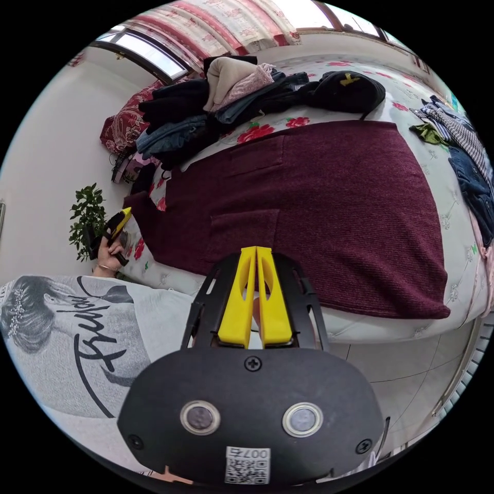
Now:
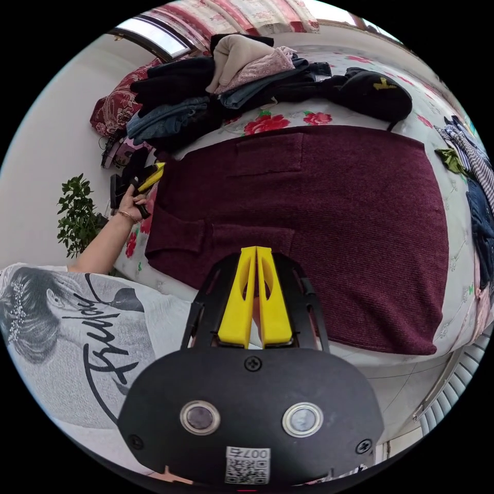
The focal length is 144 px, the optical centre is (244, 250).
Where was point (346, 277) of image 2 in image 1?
[330, 242]
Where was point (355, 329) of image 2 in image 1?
[349, 291]
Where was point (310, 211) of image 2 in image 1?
[291, 192]
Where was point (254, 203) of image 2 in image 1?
[245, 193]
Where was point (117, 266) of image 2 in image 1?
[124, 270]
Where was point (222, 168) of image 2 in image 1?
[219, 172]
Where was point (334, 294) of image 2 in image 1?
[321, 258]
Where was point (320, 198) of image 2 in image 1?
[299, 181]
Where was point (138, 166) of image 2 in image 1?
[146, 181]
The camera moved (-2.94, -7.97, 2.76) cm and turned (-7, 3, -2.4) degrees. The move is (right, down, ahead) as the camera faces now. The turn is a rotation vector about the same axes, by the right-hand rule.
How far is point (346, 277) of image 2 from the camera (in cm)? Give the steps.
Same point in image 1: (330, 242)
Lens distortion: too large to triangulate
Estimated depth ≈ 19.9 cm
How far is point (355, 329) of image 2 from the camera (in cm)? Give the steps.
Same point in image 1: (349, 291)
Lens distortion: too large to triangulate
Estimated depth ≈ 17.2 cm
